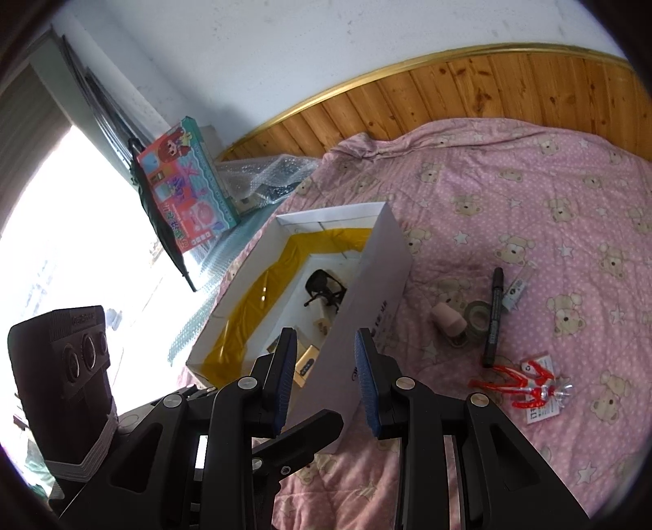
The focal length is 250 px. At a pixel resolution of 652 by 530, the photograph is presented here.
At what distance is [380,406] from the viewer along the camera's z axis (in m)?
0.071

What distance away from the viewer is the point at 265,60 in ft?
1.707

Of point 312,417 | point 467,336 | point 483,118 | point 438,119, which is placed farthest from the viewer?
point 438,119

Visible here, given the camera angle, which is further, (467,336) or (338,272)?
(338,272)

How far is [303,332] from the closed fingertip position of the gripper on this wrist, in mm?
291

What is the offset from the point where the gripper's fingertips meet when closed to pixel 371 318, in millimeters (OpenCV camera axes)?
(56, 20, 156)

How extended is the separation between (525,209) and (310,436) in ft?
1.401

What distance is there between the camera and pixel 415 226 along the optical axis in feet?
1.383

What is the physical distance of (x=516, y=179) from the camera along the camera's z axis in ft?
1.103

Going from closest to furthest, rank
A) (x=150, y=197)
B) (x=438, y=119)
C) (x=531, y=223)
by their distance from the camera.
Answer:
(x=531, y=223) → (x=438, y=119) → (x=150, y=197)

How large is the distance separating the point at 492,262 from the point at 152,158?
1.125 m

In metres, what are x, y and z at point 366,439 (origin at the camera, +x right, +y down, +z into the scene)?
(0.052, 0.201, 0.246)

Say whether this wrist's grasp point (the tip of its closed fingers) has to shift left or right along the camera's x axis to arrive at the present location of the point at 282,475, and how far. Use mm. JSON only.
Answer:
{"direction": "left", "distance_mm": 19}

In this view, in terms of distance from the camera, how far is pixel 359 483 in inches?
8.34

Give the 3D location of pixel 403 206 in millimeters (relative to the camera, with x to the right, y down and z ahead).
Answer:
(158, -125, 464)

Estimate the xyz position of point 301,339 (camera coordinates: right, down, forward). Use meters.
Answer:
(-0.034, 0.111, 0.393)

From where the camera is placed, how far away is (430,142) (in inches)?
19.63

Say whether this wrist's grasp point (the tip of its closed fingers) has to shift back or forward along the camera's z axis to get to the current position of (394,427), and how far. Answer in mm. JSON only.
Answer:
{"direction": "back", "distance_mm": 65}

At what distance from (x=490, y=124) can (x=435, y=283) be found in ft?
1.282

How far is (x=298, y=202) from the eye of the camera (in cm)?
64.1

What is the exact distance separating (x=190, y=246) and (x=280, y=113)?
62.9 centimetres

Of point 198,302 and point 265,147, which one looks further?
point 265,147

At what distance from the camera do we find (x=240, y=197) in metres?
0.906

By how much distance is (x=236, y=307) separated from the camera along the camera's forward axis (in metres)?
0.395

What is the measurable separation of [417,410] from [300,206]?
611 millimetres

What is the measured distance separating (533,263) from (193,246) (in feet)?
3.507

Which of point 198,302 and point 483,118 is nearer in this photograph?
point 483,118
